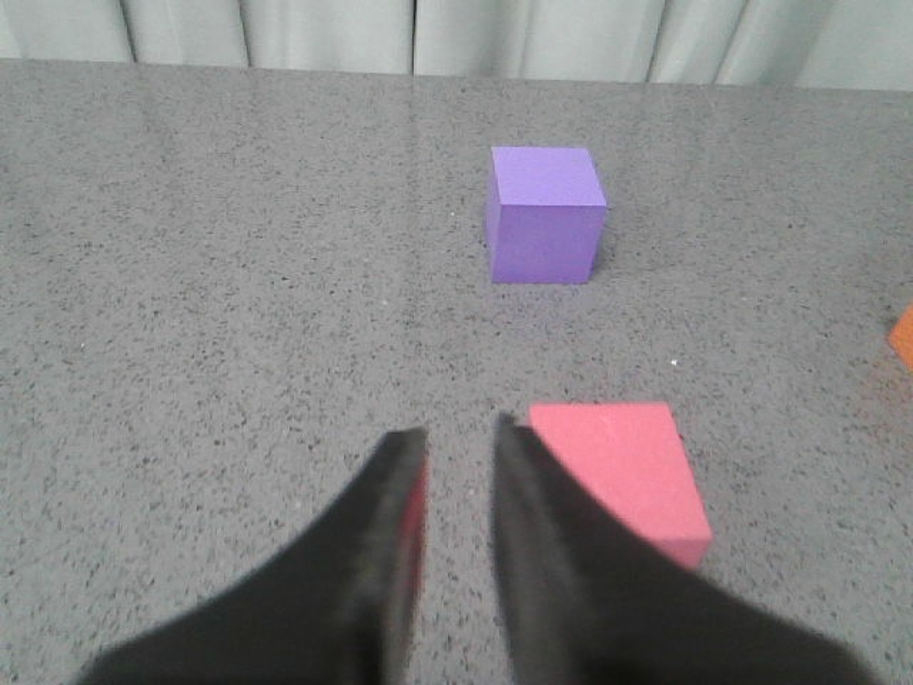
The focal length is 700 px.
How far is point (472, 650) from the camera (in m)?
0.278
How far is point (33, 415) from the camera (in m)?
0.341
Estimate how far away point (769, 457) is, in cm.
35.1
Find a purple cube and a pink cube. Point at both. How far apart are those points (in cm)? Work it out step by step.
Purple cube: pixel (547, 207), depth ≈ 38.7 cm
Pink cube: pixel (622, 450), depth ≈ 27.4 cm
Offset across the image ≈ 11.3 cm
Depth offset = 38.7 − 27.4 = 11.3 cm
Straight-line distance = √(offset across the image² + depth offset²) = √(11.3² + 11.3²) = 16.0 cm
